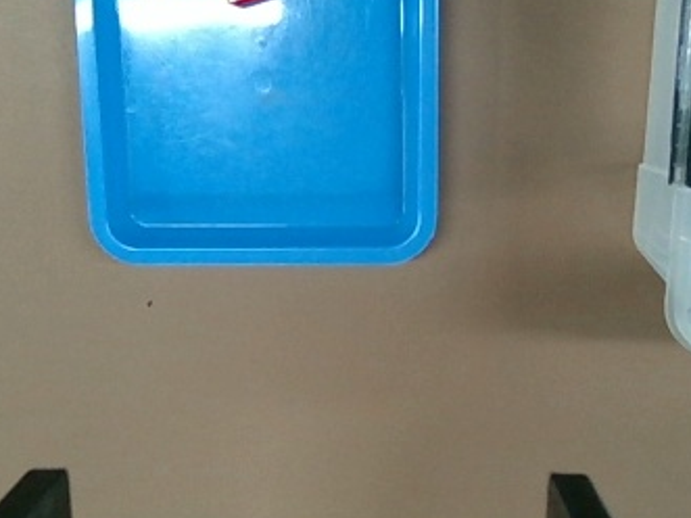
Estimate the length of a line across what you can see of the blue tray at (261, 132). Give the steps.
True size ≈ 26.3 cm
Edge pixels: (78, 30), (437, 30)
Size in pixels = 437 − 78 = 359 px
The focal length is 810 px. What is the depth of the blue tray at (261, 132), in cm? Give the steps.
Distance = focal length × true size ÷ size in pixels = 810 × 26.3 ÷ 359 = 59.3 cm
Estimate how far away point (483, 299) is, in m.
0.65
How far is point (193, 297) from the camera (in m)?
0.65
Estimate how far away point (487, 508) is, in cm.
67.9
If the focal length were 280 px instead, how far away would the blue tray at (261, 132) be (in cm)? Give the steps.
Distance = focal length × true size ÷ size in pixels = 280 × 26.3 ÷ 359 = 20.5 cm
